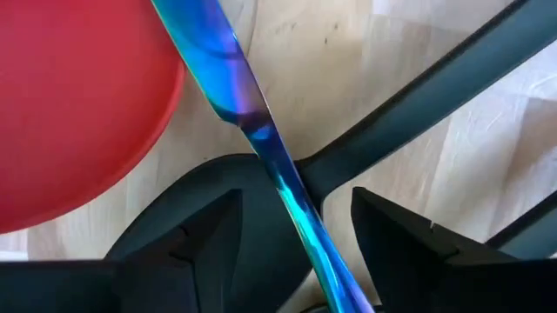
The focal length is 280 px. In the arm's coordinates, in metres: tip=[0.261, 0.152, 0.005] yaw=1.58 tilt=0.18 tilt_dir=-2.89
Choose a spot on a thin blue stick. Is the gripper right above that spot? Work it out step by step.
Thin blue stick: pixel (260, 138)
Spot straight below the gripper: (302, 194)
Error right in the picture ≈ -0.018 m
Error up in the picture ≈ 0.024 m
Picture right, in the arm's axes = (cos(yaw), sin(yaw)) = (cos(1.58), sin(1.58)) = (-0.009, 1.000)
Picture up, in the arm's axes = (-sin(yaw), cos(yaw)) = (-1.000, -0.009)
Move = error right × picture right + error up × picture up = -0.018 × (-0.009, 1.000) + 0.024 × (-1.000, -0.009) = (-0.024, -0.018) m
New position = tip + move = (0.261, 0.152) + (-0.024, -0.018) = (0.237, 0.134) m
Distance to move = √((-0.024)² + (-0.018)²) = 0.030 m
Lined up (within 0.02 m)? 0.030 ≥ 0.02, so no
